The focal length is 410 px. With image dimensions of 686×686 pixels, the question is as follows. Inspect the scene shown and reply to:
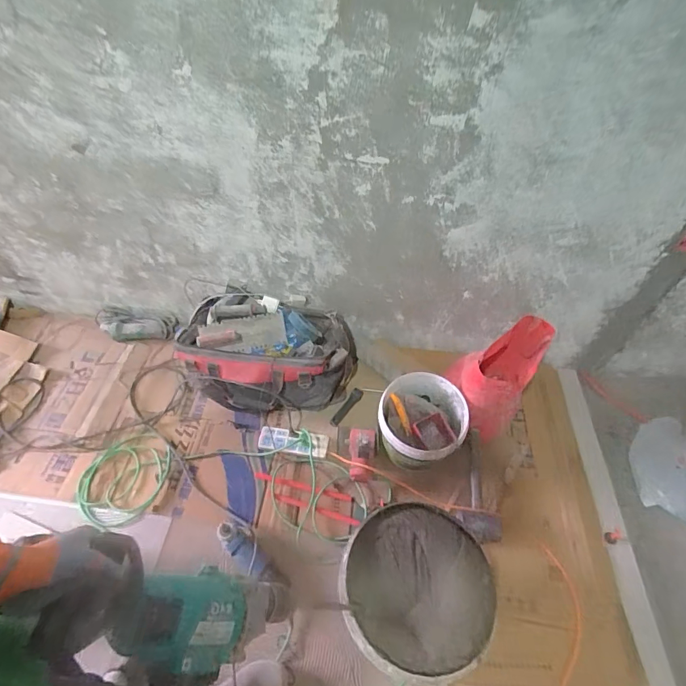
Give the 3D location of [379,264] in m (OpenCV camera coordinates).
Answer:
(0.113, -0.244, 1.265)

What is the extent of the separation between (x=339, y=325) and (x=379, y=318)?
19.6cm

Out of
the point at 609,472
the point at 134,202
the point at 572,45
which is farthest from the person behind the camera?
the point at 609,472

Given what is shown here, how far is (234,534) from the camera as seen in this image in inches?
43.88

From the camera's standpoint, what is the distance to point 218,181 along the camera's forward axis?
108.6cm

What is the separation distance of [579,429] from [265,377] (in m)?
1.051

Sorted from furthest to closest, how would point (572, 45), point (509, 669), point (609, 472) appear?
point (609, 472)
point (509, 669)
point (572, 45)

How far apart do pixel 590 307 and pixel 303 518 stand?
107.2cm

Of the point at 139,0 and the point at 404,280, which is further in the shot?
the point at 404,280

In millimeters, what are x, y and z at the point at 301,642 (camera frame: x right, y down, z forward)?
(-103, 725, 1004)

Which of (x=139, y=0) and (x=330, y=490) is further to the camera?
(x=330, y=490)

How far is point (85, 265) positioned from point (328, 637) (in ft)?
4.431

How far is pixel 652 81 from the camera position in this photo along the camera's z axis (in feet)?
2.499

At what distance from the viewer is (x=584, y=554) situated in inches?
45.68

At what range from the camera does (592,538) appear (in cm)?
118.7

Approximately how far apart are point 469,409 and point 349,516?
0.462 m

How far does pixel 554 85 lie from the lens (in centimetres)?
80.2

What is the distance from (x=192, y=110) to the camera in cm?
94.9

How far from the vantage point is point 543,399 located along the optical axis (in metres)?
1.444

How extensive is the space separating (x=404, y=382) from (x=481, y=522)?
1.408 feet

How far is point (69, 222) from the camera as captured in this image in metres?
1.236

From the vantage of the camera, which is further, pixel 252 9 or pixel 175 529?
pixel 175 529

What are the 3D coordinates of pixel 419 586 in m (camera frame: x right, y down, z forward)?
(0.146, 0.473, 0.808)
